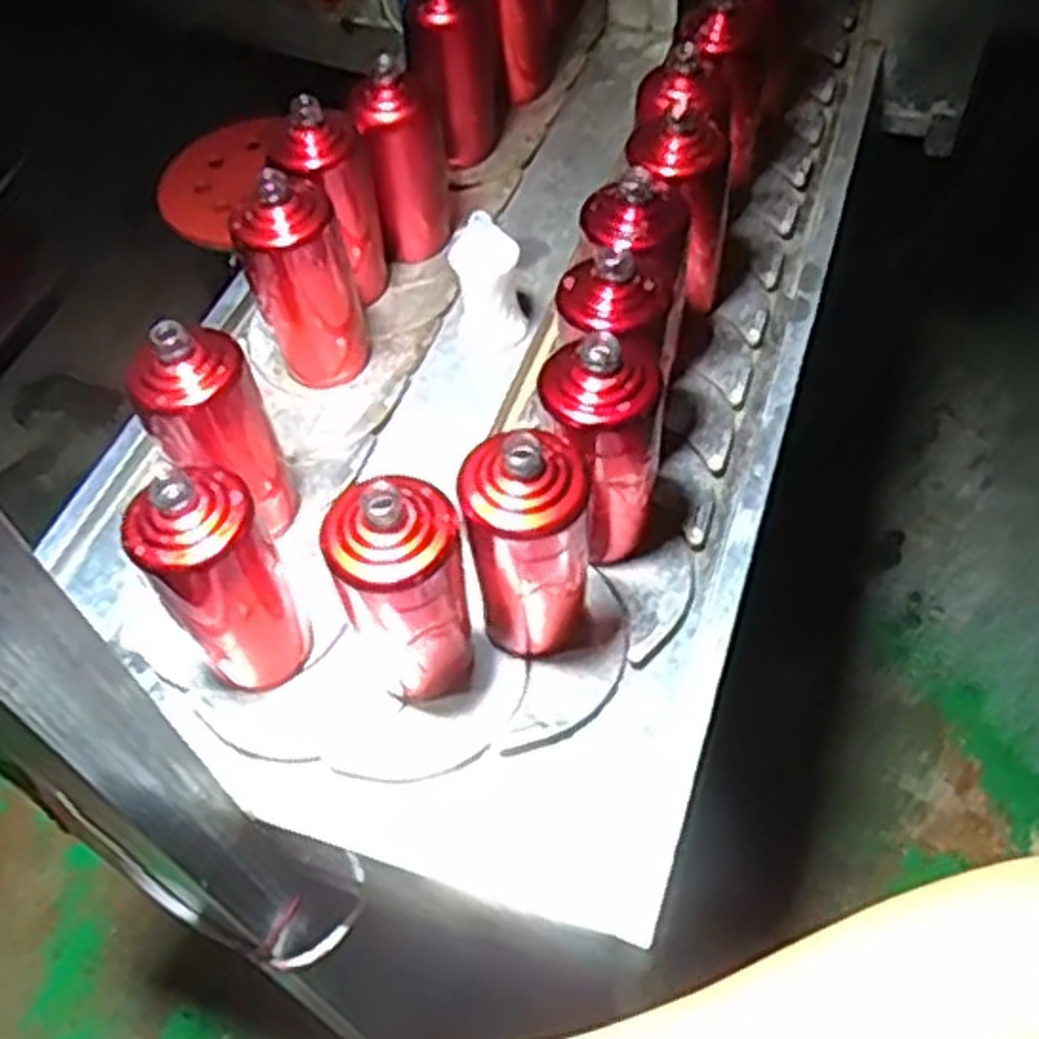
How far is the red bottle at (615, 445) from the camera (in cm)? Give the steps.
Edges: (561, 346), (632, 555)
Physical size ≈ 15.6 cm
Apparent size = √((632 − 561)² + (555 − 346)²) = 221 px
Focal length ≈ 1080 px
Depth = focal length × physical size / apparent size = 1080 × 15.6 / 221 = 76.2 cm
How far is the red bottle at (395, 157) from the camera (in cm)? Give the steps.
Edges: (378, 57), (433, 257)
Physical size ≈ 19.6 cm
Apparent size = √((433 − 378)² + (257 − 57)²) = 207 px
Depth = focal length × physical size / apparent size = 1080 × 19.6 / 207 = 102.3 cm
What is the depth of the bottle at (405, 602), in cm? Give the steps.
Edges: (383, 476), (408, 702)
Physical size ≈ 15.0 cm
Apparent size = √((408 − 383)² + (702 − 476)²) = 227 px
Depth = focal length × physical size / apparent size = 1080 × 15.0 / 227 = 71.4 cm
